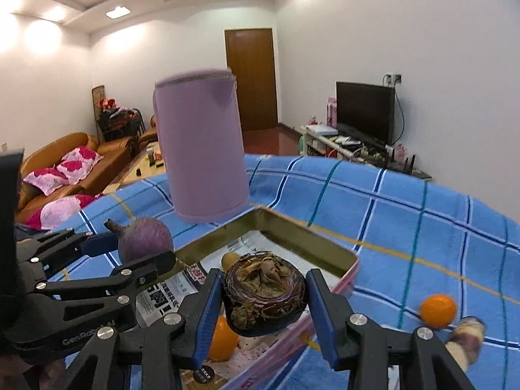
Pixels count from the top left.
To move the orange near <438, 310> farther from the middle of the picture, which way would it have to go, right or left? Right
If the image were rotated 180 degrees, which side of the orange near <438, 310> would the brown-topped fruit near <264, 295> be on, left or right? Right
